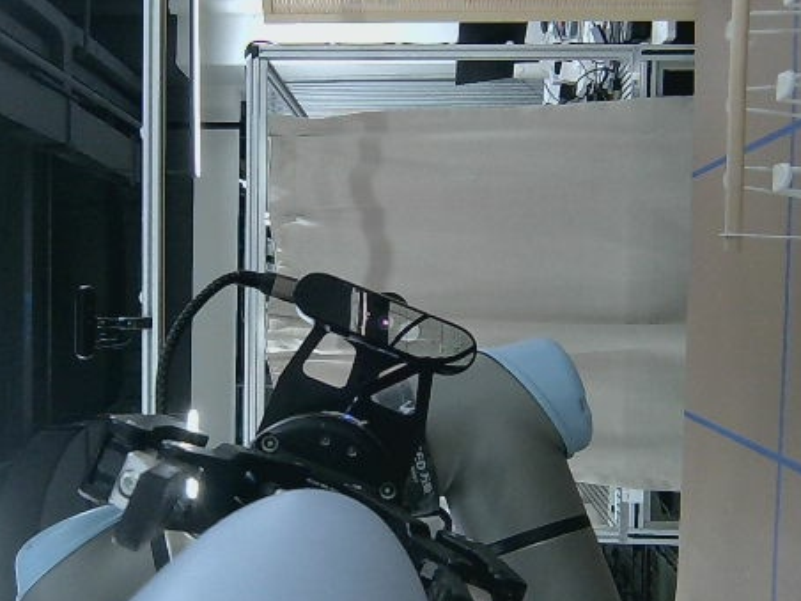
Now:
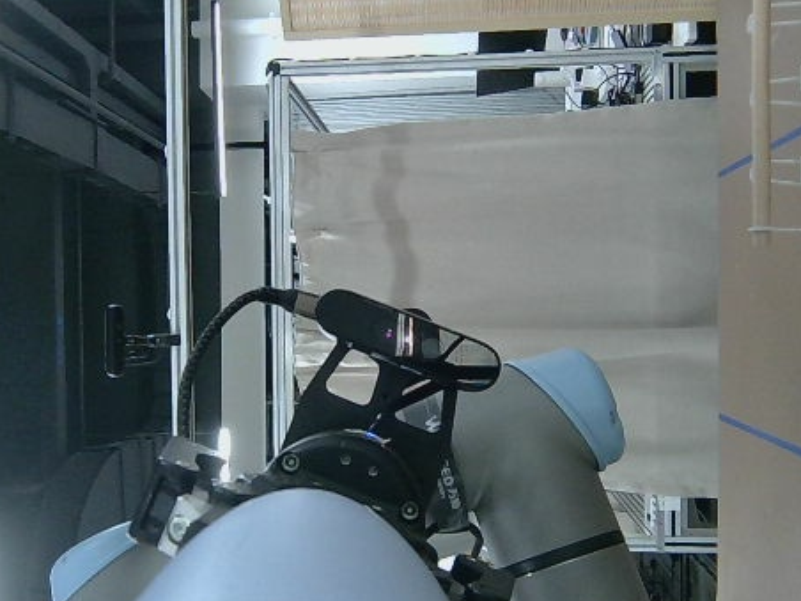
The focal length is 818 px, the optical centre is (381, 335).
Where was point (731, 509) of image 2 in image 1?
[693, 504]
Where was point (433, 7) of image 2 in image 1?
out of view
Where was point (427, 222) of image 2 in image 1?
[404, 211]
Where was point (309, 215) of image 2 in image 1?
[284, 200]
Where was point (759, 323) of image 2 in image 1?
[727, 324]
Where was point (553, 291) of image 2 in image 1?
[526, 284]
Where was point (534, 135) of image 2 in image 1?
[512, 128]
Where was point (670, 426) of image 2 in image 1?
[637, 420]
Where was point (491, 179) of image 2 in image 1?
[468, 171]
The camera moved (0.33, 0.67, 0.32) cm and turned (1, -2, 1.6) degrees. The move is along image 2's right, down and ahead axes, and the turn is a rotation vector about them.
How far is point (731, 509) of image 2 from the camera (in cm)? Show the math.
Match in image 1: (693, 504)
Lens distortion: small
With the camera's turn undone = (693, 504) rotated by (-1, 2, -1.6) degrees = (732, 512)
Disparity in y = 512 - 509 = 3 px, too small to triangulate
Depth: about 112.5 cm
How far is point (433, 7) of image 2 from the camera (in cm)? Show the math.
Match in image 1: out of view, so can't triangulate
Depth: about 146.3 cm
